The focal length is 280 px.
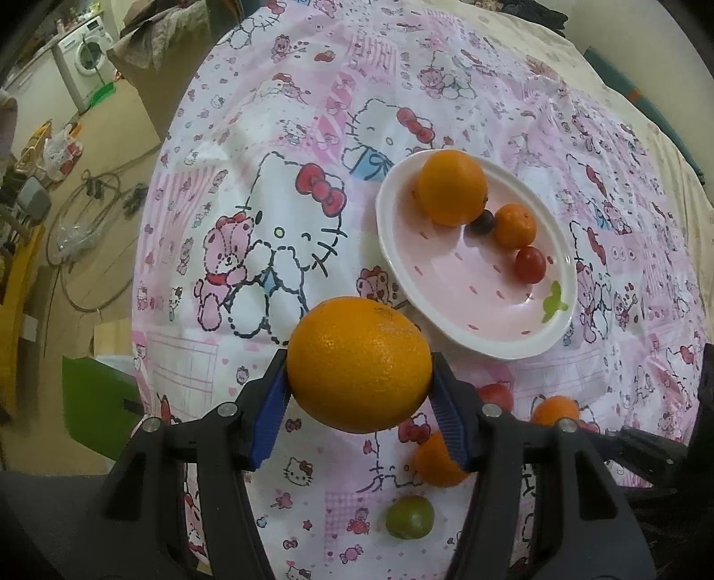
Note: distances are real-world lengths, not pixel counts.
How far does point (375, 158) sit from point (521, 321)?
0.620ft

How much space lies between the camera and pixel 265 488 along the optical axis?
120 mm

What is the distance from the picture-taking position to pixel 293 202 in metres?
0.18

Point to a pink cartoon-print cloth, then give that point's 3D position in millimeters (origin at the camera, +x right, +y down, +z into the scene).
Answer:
[276,187], at (-58, -70, 180)

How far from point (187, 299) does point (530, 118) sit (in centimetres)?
47.8

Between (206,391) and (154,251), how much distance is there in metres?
0.15

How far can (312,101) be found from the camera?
0.23m

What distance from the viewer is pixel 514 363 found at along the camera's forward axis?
0.18m

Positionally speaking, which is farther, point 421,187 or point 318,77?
point 318,77

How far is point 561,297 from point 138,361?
1.265 feet

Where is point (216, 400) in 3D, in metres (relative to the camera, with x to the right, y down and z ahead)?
(-0.081, 0.066, 0.133)

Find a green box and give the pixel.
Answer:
[94,392]

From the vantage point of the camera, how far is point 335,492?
5.08 inches

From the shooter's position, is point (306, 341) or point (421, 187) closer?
point (306, 341)

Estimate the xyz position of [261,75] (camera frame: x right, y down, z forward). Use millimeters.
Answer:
(-113, -245, 236)

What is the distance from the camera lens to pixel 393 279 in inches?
7.49

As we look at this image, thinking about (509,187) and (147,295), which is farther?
(509,187)

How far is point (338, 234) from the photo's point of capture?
186 mm

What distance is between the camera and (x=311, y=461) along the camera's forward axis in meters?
0.13
